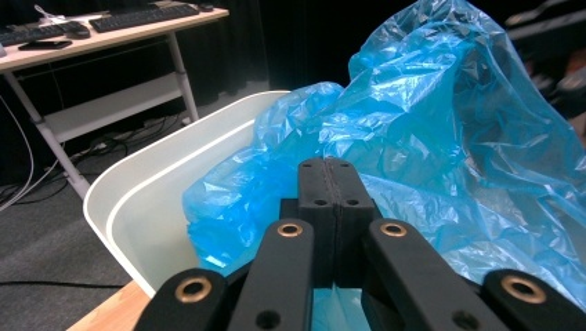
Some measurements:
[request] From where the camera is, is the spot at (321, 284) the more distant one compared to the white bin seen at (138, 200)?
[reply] No.
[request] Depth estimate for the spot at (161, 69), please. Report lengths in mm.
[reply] About 1831 millimetres.
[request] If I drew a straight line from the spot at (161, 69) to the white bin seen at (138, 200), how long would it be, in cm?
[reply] About 189.4 centimetres.
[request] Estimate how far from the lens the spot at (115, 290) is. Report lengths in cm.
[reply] About 111.3 centimetres.
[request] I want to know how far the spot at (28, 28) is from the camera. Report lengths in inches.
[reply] About 48.8 inches.
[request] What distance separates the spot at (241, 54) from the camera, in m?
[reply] About 2.344 metres.
